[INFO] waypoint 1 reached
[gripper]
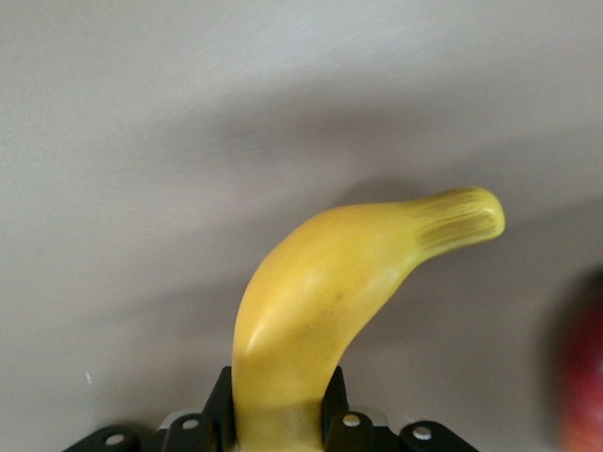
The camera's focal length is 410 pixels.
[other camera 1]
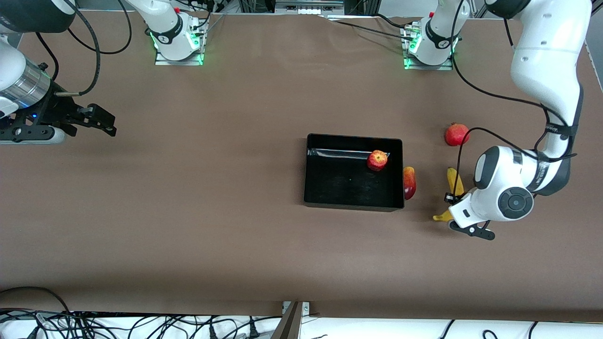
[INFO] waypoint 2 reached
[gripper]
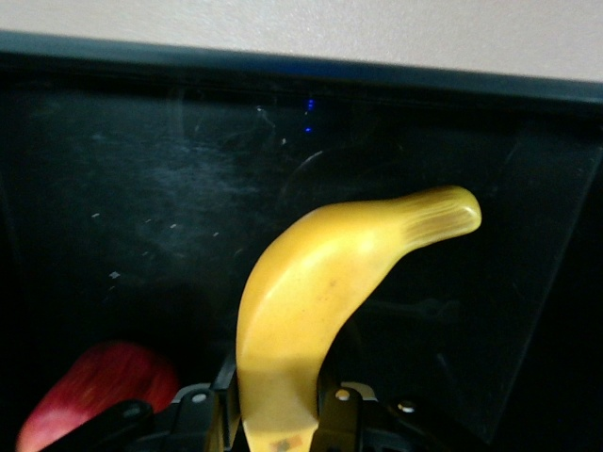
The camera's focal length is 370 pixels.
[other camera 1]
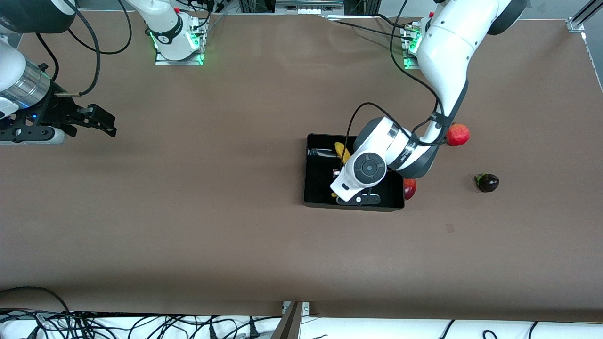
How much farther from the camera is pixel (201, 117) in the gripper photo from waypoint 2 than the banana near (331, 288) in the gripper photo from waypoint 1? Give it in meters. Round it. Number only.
0.06
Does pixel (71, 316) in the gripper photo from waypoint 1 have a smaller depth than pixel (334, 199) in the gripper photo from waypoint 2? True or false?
False
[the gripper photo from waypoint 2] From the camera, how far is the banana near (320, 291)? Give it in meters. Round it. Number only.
0.12
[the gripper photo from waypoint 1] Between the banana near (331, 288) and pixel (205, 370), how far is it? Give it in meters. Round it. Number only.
0.15
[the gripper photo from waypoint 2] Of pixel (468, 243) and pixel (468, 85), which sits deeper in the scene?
pixel (468, 243)
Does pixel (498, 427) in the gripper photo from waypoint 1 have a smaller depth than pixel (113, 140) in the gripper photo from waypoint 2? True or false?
False
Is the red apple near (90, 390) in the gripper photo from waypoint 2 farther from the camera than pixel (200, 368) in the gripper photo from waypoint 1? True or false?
False
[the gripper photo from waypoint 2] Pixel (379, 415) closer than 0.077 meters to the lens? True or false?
False
